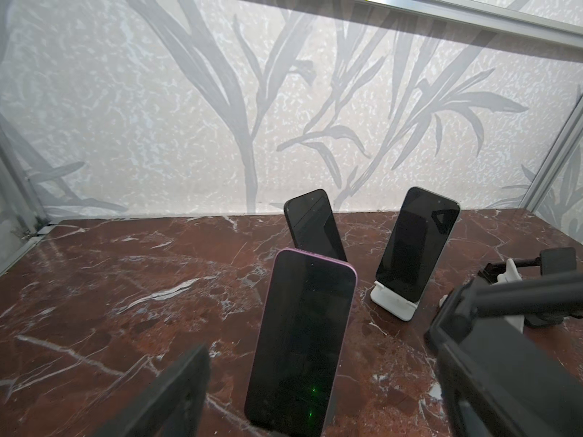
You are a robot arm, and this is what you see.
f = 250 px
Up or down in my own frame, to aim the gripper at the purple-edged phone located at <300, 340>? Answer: down
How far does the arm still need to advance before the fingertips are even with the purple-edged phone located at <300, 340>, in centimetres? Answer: 7.6
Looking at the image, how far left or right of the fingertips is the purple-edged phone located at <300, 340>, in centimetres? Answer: 1.9 to the left
